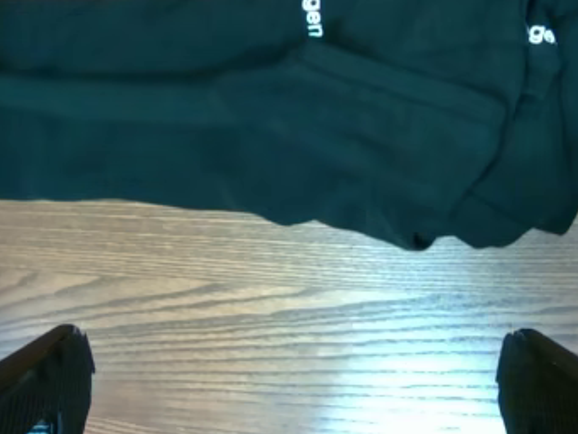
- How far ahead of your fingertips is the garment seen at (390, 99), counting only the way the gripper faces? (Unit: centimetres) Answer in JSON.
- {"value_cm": 21.3}
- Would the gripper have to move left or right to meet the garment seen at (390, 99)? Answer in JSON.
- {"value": "right"}
